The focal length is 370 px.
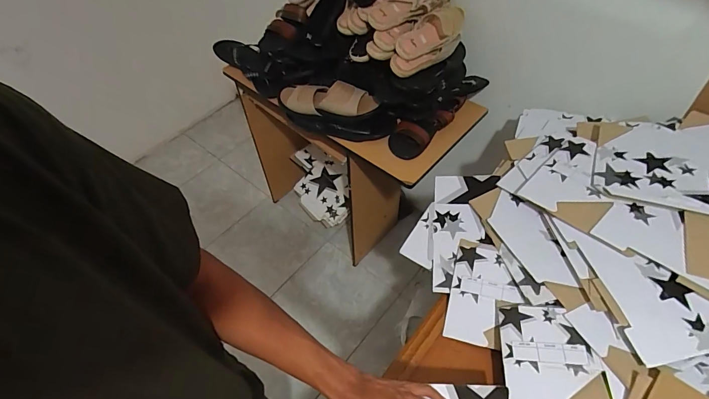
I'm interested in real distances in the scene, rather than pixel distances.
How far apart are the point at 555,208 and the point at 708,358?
1.010 ft

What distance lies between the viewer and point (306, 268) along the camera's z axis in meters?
1.648

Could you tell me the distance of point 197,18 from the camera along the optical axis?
1451 mm

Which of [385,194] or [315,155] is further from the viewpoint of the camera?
[315,155]

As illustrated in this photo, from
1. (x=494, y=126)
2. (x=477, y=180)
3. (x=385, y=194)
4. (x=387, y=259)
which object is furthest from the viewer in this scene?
(x=387, y=259)

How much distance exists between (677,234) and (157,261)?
30.74 inches

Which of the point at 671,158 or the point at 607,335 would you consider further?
the point at 671,158

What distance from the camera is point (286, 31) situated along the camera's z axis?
118.3cm

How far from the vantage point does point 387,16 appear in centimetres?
95.0

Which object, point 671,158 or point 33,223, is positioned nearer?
point 33,223

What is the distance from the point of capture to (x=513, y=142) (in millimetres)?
893

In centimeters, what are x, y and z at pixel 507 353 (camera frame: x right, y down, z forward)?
(25.7, 25.8, 62.1)

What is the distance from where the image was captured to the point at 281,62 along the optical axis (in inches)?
48.94

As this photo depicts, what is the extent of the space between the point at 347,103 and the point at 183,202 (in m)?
0.703

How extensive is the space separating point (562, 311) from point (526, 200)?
0.220 metres

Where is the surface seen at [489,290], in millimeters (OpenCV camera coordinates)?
(260, 175, 716)

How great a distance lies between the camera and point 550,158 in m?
0.792

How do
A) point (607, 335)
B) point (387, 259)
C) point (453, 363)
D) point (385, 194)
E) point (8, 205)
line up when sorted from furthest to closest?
point (387, 259) > point (385, 194) > point (453, 363) > point (607, 335) > point (8, 205)

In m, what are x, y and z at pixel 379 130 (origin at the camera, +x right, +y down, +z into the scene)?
(0.070, -0.192, 1.042)

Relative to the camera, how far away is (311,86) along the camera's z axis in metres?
1.107

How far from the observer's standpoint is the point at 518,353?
61.6 cm

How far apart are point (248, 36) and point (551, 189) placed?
1.185 meters

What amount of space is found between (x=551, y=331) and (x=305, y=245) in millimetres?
1214
